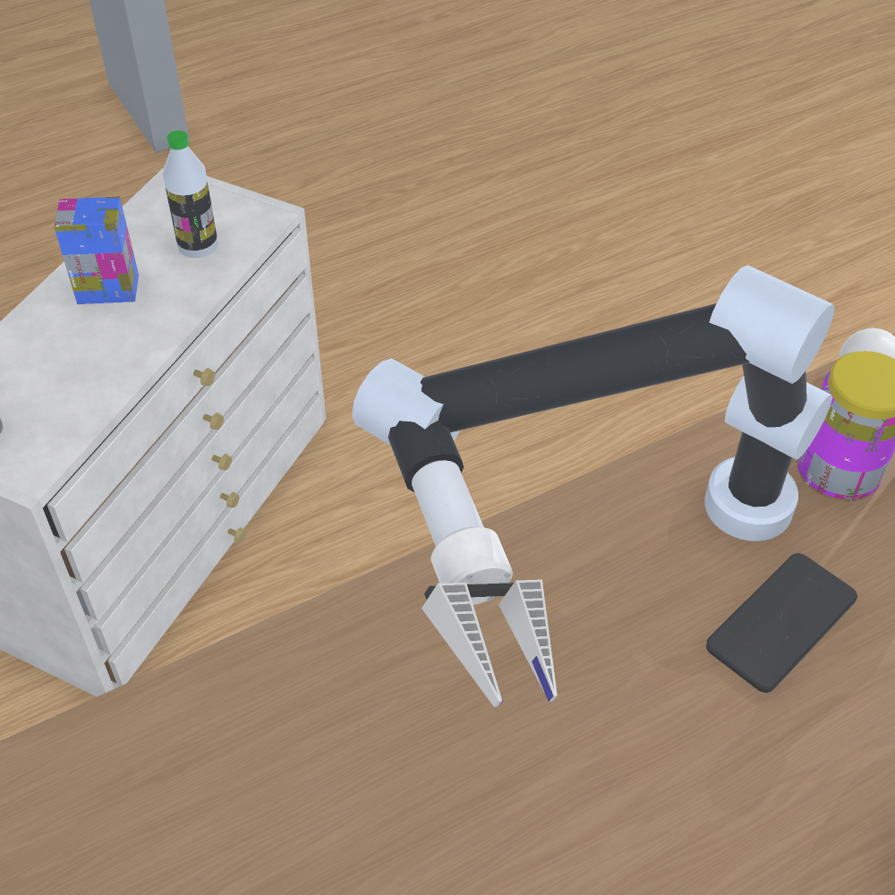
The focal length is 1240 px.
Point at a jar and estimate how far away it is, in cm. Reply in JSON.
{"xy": [854, 429], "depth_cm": 116.9}
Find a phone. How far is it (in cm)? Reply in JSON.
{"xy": [781, 622], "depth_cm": 115.0}
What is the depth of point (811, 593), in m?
1.171
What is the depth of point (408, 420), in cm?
102.7
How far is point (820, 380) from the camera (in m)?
1.363
